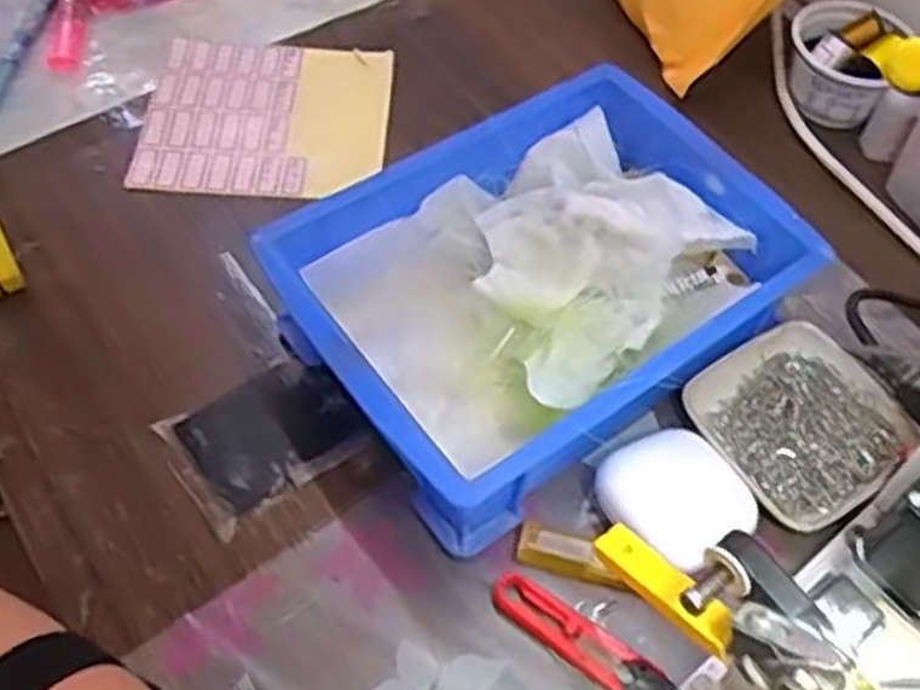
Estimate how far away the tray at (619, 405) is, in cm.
51.0
